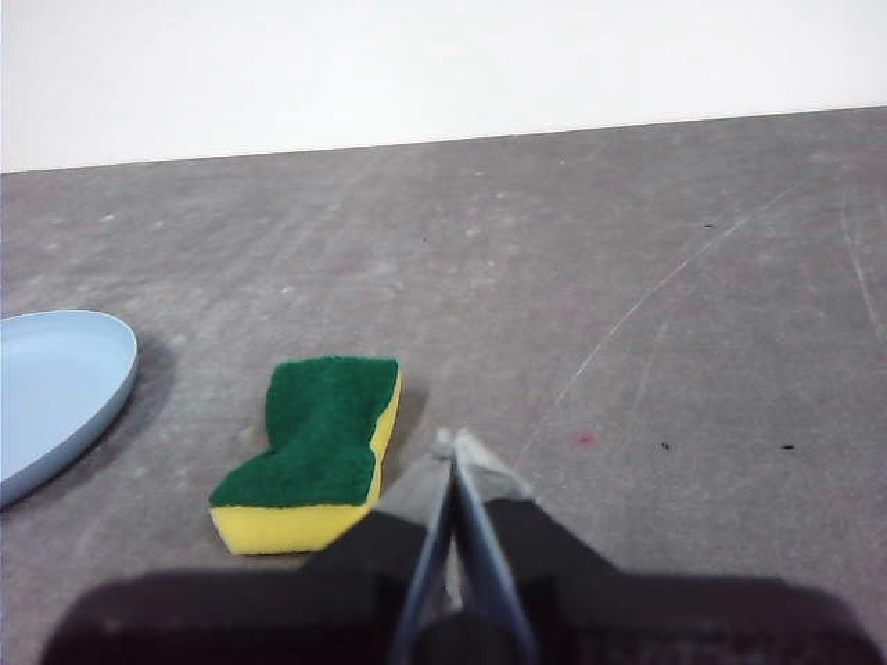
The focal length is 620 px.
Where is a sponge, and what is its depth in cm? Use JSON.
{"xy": [302, 491], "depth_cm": 25.3}
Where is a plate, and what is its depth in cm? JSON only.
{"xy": [69, 360], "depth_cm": 41.5}
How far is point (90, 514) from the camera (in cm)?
30.6
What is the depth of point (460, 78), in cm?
72.8
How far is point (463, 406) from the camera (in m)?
0.339
